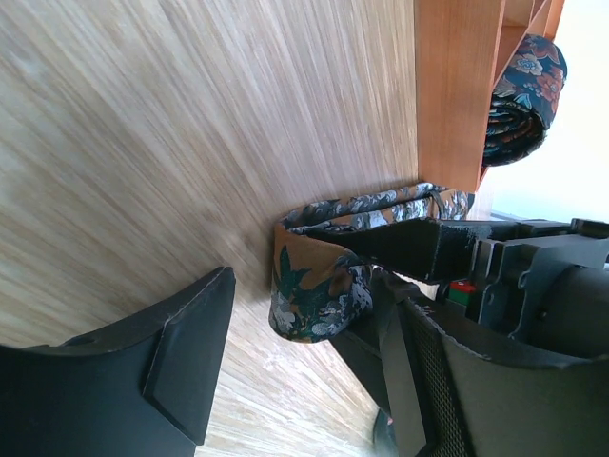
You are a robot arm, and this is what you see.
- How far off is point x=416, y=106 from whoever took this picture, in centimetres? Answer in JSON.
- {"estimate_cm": 26.5}
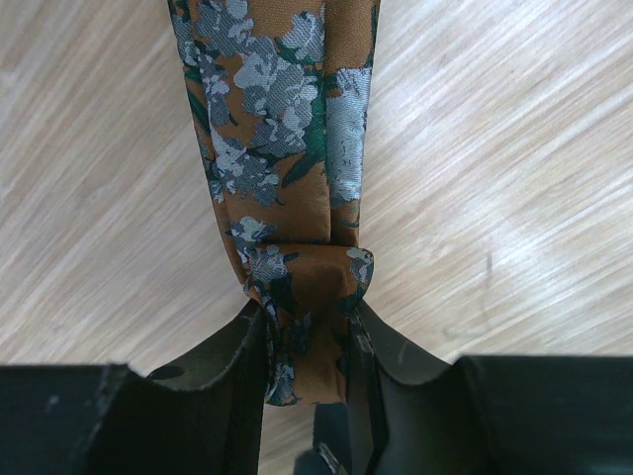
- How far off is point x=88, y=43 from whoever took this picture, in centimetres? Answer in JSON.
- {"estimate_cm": 9.9}
